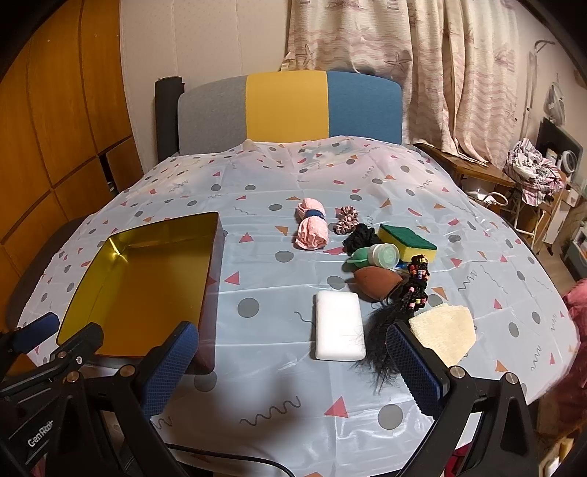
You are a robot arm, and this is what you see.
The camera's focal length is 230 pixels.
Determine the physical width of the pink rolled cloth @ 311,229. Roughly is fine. 50 millimeters
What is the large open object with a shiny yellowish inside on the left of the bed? It is an empty, open-topped box or bin with a dark brown outside.
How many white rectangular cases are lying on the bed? Just one
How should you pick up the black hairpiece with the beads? Grip the beaded part gently, without tugging the loose strands.
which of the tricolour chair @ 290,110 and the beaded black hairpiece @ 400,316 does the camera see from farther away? the tricolour chair
